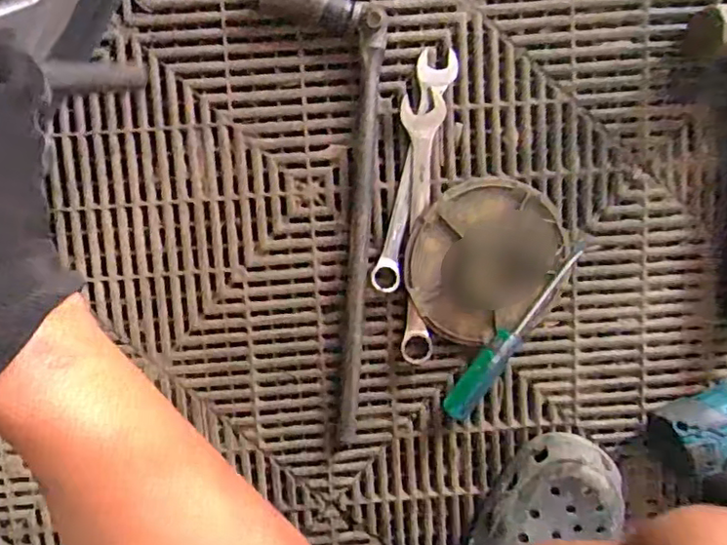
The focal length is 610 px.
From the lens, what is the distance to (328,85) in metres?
0.502

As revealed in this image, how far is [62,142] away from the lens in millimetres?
482

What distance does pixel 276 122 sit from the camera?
50.1 cm

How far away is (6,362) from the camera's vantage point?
0.205 m

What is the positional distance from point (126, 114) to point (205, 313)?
0.179 meters

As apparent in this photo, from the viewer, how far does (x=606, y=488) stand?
20.79 inches

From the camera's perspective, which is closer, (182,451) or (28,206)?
(28,206)

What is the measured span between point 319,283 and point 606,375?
0.269 meters

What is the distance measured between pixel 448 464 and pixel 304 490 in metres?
0.133

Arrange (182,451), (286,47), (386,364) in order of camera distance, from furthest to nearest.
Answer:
(386,364) → (286,47) → (182,451)

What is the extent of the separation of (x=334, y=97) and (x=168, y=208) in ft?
0.547

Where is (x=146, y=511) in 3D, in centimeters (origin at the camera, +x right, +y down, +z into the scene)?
(-8.6, 9.5, 23.6)

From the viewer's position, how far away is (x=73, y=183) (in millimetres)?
487

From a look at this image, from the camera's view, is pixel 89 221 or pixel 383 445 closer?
pixel 89 221

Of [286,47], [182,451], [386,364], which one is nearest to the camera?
[182,451]

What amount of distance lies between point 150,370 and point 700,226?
495 mm

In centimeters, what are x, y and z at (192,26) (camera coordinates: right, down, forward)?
(-13.9, -20.0, 48.3)

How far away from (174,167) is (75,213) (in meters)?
0.092

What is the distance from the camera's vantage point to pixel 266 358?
0.535 m

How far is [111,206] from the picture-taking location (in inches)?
19.45

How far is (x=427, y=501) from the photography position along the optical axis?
0.570 metres

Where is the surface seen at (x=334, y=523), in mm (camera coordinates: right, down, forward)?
(-28, 230, 560)

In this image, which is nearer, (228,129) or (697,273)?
(228,129)
